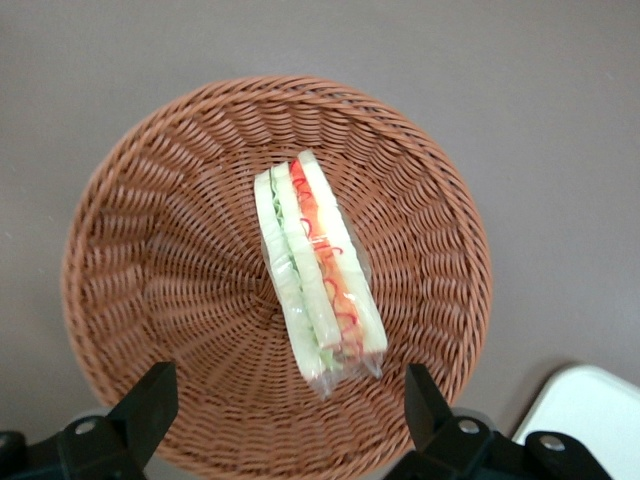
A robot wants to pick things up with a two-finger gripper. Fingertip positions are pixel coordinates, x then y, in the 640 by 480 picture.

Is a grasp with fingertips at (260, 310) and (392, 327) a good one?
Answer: Yes

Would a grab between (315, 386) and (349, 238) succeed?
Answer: No

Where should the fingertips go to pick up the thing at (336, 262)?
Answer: [[254, 336], [400, 267]]

